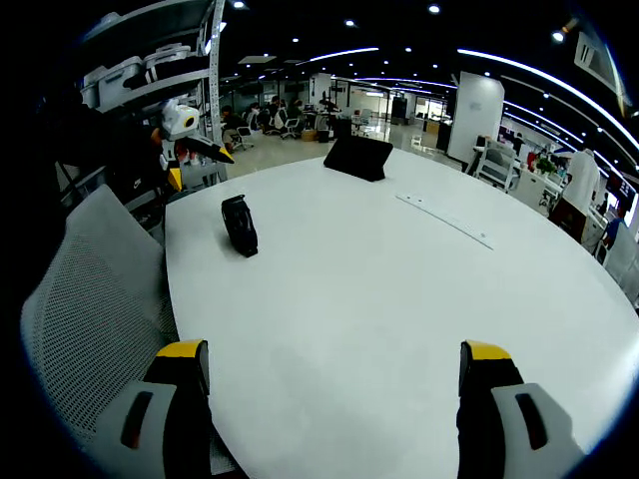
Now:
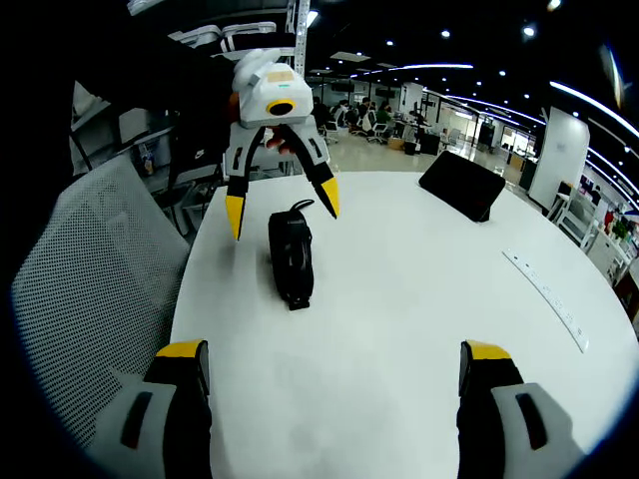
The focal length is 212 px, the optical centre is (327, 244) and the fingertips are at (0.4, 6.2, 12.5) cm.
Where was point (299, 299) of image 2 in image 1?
[250, 248]
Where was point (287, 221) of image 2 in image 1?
[232, 202]
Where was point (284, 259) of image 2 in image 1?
[236, 222]
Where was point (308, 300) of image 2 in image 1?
[256, 247]
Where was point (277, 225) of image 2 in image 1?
[226, 206]
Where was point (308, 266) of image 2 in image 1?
[251, 226]
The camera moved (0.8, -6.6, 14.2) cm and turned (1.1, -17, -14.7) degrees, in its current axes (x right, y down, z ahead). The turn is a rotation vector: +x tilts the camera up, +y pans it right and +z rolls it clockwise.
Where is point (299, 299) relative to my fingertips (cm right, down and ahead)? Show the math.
In image 1: (250, 248)
Lens distortion: small
Without the rotation = (250, 248) rotated by (-1.1, 17, 14.7) degrees = (316, 241)
Parallax in y = 241 - 299 = -58 px
Pixels from centre = 241 - 244 = -3 px
Depth = (focal length · move down - pixels from centre · move ahead) / parallax = (212 · (-6.6) - (-3) · 14.2) / (-58) = (-1399.2 - (-42.6)) / (-58) = -1356.6 / (-58) = 23.4 cm
Right of the camera ≈ -3.2 cm
Down from the camera ≈ 6.2 cm
From the fingertips = (right, down, depth) - fingertips = (-3.2, 6.2, 23.4) - (0.4, 6.2, 12.5) = (-3.6, 0.0, 10.9) cm
Would the fingertips close on that exact spot? no
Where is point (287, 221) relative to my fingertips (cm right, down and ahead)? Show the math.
In image 1: (232, 202)
Lens distortion: too large to triangulate
Estimated depth ≈ 22.2 cm
Right of the camera ≈ -4.4 cm
Down from the camera ≈ -2.6 cm
From the fingertips = (right, down, depth) - fingertips = (-4.4, -2.6, 22.2) - (0.4, 6.2, 12.5) = (-4.8, -8.8, 9.7) cm
Would the fingertips close on that exact spot? no
